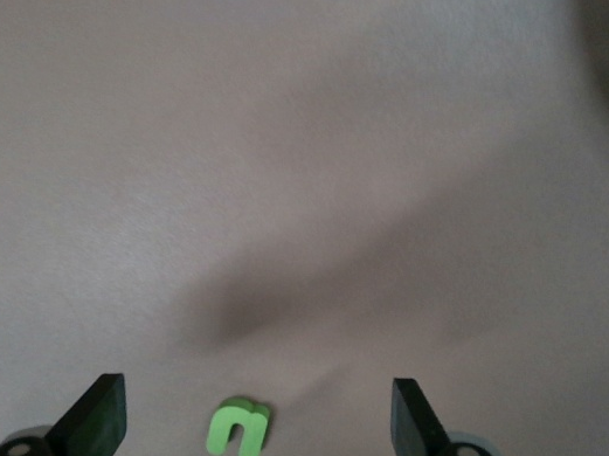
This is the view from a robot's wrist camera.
Q: How far apart are pixel column 227, row 403 and pixel column 518, row 260 in real space, point to point in centimeters? No need to be exact. Number only.
A: 14
Q: i need the depth for pixel column 559, row 401
Use centimeters. No need to be exact. Number only.
A: 20
Q: i need the depth for pixel column 450, row 283
Use centimeters. No need to be exact. Number only.
A: 19
Q: Not the pixel distance, the real one: how far is pixel column 29, row 401 from pixel column 559, row 401 in centimeters? No need to be exact. Number only.
A: 23
Q: Determine the distance from pixel column 319, row 415 to pixel column 267, row 331. Use centimeters. No need to be exact. Number only.
A: 4
Q: Say the depth of pixel column 29, row 401. Use centimeters. No need to be exact. Number only.
A: 20
